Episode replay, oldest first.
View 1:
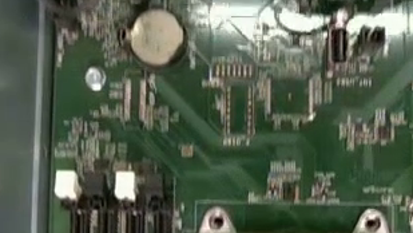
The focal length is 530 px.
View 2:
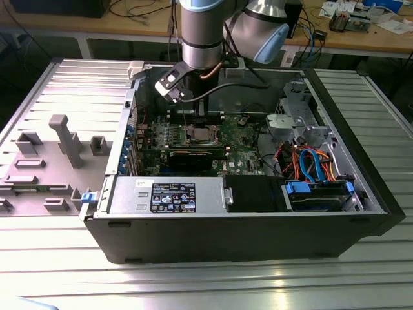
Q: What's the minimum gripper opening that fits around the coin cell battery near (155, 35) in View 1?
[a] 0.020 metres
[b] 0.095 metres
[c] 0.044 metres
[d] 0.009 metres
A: [a]
